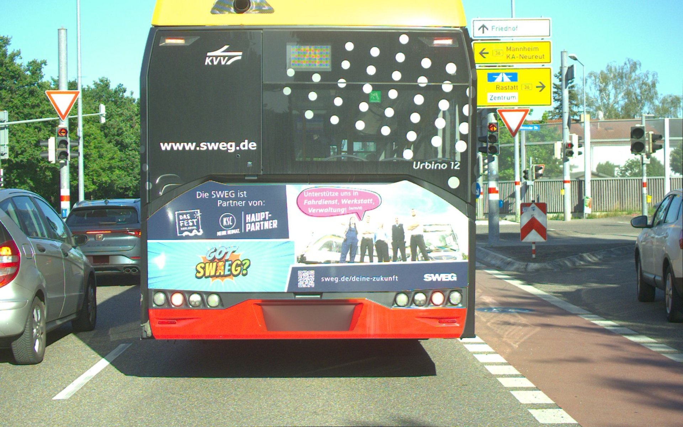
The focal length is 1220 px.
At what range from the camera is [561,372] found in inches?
407

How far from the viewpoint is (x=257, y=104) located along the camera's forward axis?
9.03 meters

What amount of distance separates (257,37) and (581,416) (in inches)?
140

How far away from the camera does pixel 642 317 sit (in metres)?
14.9

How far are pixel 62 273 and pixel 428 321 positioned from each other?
396 cm

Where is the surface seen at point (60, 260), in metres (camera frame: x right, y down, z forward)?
(-2.61, 0.48, 11.44)

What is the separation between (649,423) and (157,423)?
3.26 meters

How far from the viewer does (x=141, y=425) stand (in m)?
7.94

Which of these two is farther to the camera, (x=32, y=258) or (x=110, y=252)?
(x=110, y=252)

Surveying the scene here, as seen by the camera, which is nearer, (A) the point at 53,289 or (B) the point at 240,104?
(B) the point at 240,104

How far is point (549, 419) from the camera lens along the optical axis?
26.7 ft

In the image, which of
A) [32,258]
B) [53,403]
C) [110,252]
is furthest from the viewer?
[110,252]

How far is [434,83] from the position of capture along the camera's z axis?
9.08 m

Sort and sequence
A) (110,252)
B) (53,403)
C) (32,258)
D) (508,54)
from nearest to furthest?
(53,403), (32,258), (110,252), (508,54)

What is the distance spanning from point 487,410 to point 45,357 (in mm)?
4182

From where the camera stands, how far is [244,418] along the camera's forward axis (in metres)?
8.19

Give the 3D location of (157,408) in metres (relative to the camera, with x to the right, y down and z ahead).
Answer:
(-1.28, 1.39, 8.59)

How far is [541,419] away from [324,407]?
5.08ft

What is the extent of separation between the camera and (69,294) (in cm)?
1186

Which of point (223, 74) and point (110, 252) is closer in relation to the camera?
point (223, 74)

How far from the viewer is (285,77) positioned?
9040 mm

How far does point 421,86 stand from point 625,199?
190 feet

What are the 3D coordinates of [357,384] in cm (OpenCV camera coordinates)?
(15, 138, 963)
